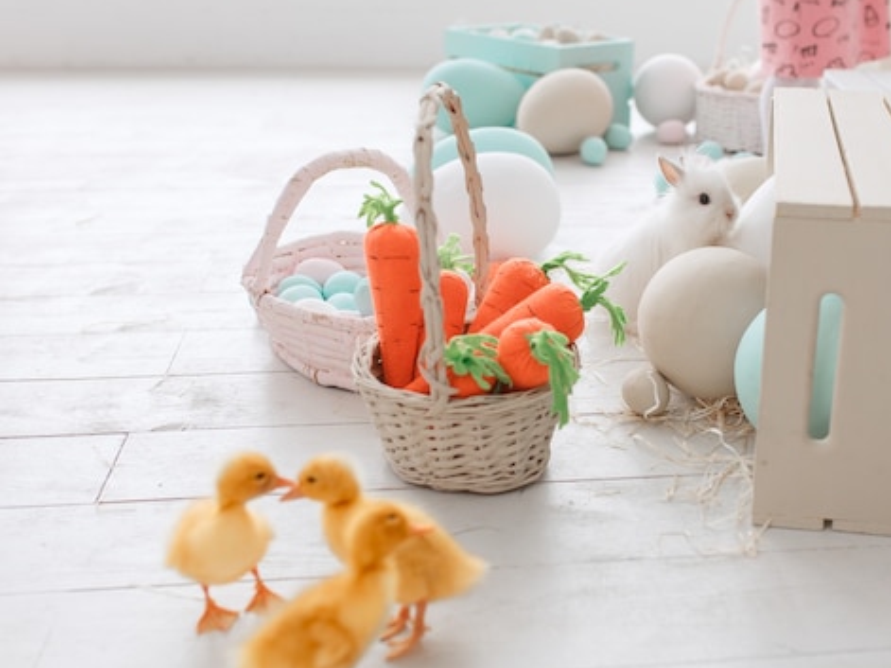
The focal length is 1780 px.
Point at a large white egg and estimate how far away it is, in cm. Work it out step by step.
Pixel: (700, 318)
Edges: (680, 390), (721, 246)
Size in the image = sqrt((721 - 680)^2 + (390 - 246)^2) = 150 px
Physical size ≈ 15.0 cm
Depth = focal length * physical size / size in the image = 1780 * 15.0 / 150 = 178.0 cm
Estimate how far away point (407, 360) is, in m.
1.663
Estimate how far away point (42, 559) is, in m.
1.545
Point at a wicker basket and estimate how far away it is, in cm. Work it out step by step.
Pixel: (441, 419)
Edges: (430, 89), (468, 491)
Size in the image = sqrt((468 - 430)^2 + (491 - 89)^2) = 404 px
Physical size ≈ 36.4 cm
Depth = focal length * physical size / size in the image = 1780 * 36.4 / 404 = 160.4 cm
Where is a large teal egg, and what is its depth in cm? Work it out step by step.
Pixel: (820, 366)
Edges: (740, 407), (842, 316)
Size in the image = sqrt((842 - 740)^2 + (407 - 316)^2) = 137 px
Physical size ≈ 12.3 cm
Depth = focal length * physical size / size in the image = 1780 * 12.3 / 137 = 159.8 cm
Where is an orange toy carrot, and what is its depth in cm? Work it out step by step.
Pixel: (394, 284)
Edges: (381, 184), (405, 385)
Size in the image = sqrt((405 - 381)^2 + (385 - 184)^2) = 202 px
Physical size ≈ 18.7 cm
Depth = focal length * physical size / size in the image = 1780 * 18.7 / 202 = 164.8 cm
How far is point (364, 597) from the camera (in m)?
1.312
